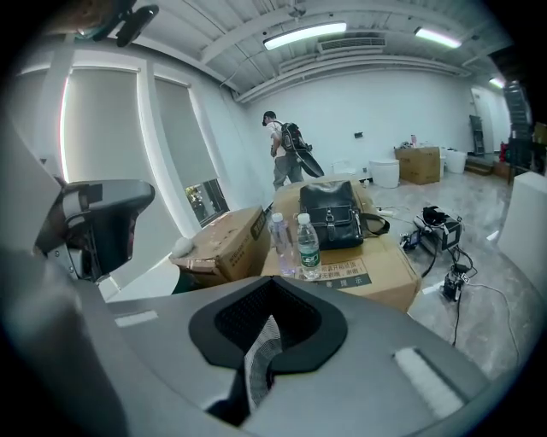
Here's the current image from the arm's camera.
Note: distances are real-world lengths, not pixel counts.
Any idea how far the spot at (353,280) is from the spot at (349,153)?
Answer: I'd say 2.69 m.
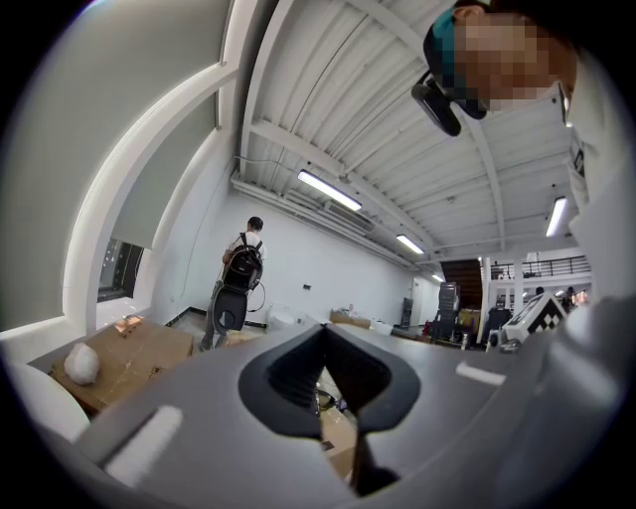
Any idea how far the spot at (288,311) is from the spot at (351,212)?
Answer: I'd say 2.25 m.
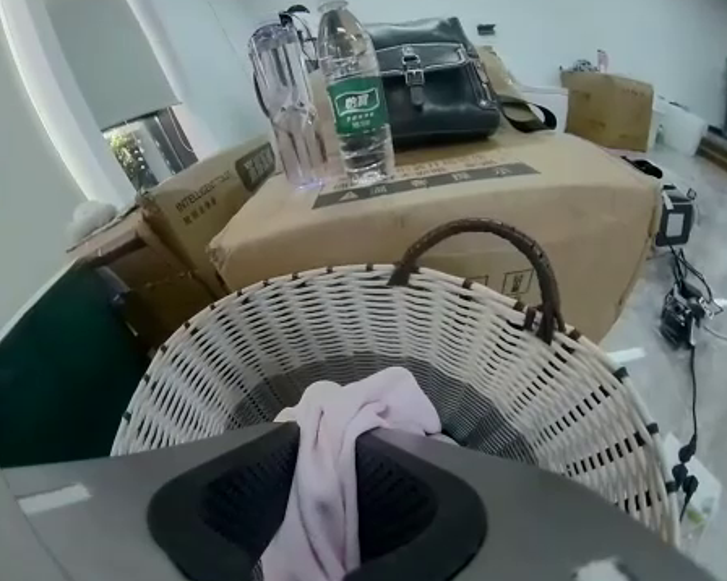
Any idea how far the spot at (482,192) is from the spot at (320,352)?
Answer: I'd say 0.25 m.
